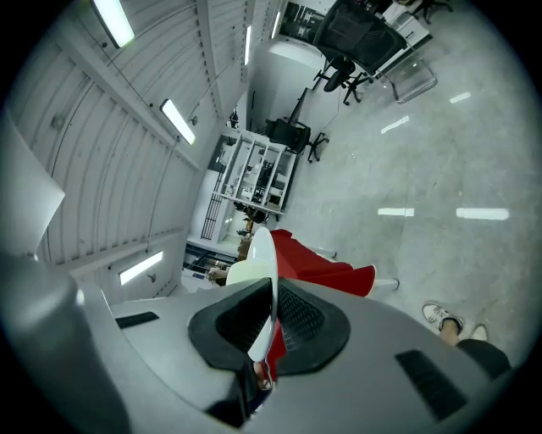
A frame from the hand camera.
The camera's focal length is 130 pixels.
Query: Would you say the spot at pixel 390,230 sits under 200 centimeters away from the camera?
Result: Yep
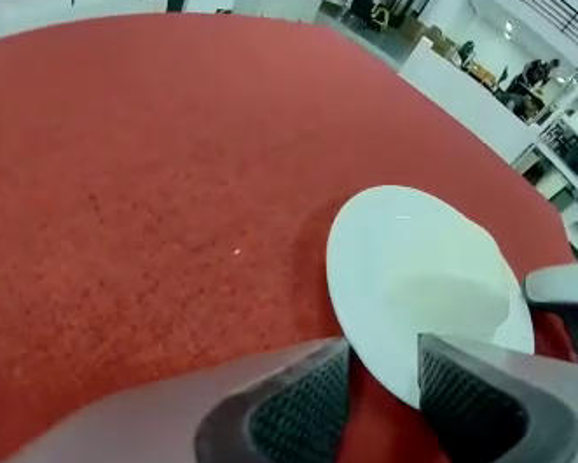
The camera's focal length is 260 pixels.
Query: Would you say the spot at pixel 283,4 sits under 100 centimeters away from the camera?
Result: Nope
